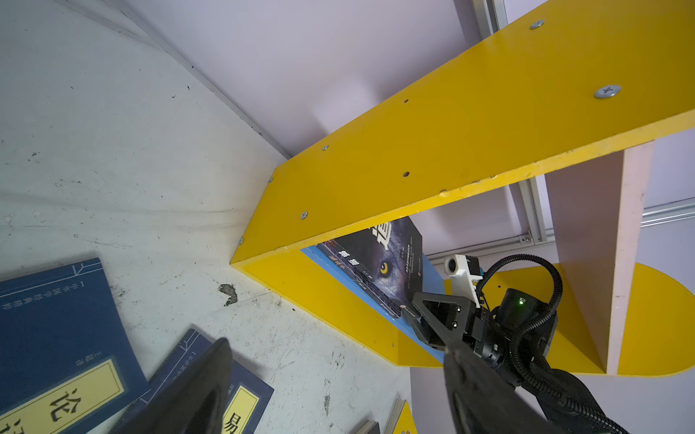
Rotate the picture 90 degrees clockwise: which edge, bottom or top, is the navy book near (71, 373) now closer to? top
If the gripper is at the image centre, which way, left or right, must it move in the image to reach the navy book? left
